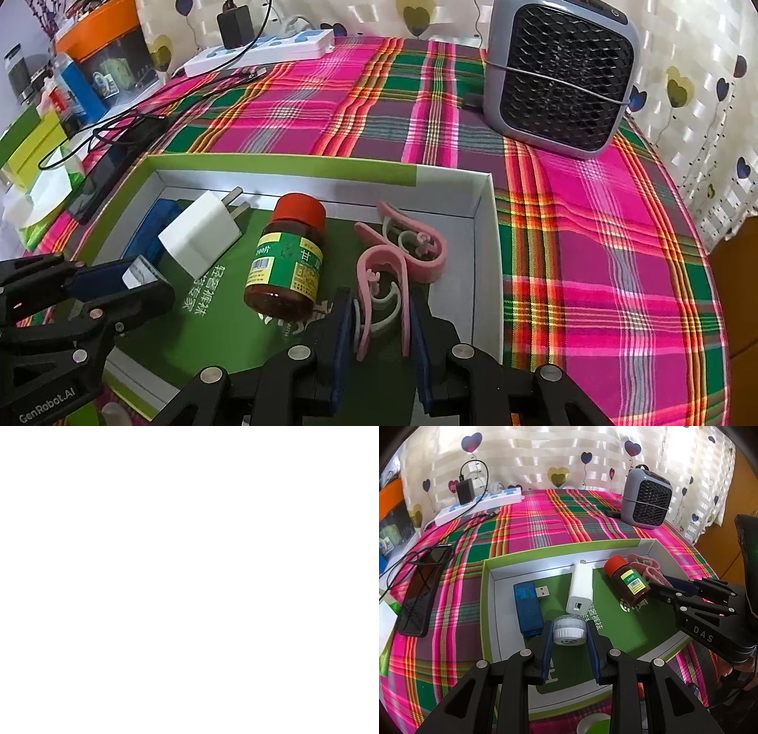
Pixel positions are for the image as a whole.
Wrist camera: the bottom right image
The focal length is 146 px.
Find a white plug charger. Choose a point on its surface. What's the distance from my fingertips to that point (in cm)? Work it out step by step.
Where the fingertips would meet: at (568, 625), depth ≈ 13.1 cm
White plug charger: at (580, 589), depth ≈ 12.1 cm
Forward = object depth - fingertip depth = 12.1 - 13.1 = -1.0 cm
Right of the fingertips ≈ 1.1 cm
Down from the fingertips ≈ -3.2 cm
Total distance = √(forward² + right² + down²) = √((-1.0)² + 1.1² + (-3.2)²) = 3.5 cm
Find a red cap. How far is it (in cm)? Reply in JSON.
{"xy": [614, 565], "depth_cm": 15.5}
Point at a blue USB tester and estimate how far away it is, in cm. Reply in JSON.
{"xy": [527, 606], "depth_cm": 12.7}
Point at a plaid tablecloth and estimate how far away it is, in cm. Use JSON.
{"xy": [533, 528], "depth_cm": 23.0}
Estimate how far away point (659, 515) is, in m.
0.243
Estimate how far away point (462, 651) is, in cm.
10.6
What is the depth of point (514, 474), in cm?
31.6
